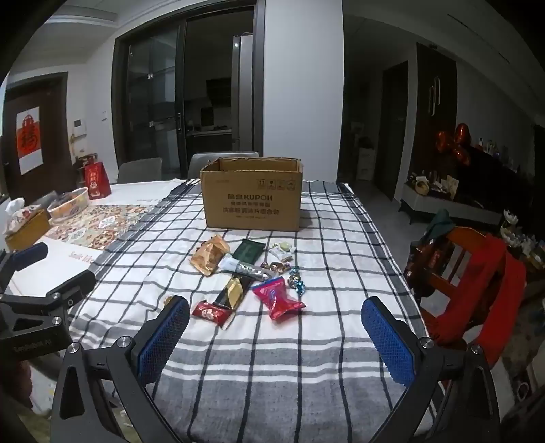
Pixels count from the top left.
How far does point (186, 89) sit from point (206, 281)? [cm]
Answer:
About 410.0 centimetres apart.
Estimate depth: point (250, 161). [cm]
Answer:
55.6 centimetres, roughly.
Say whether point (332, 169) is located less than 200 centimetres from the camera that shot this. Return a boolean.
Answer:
True
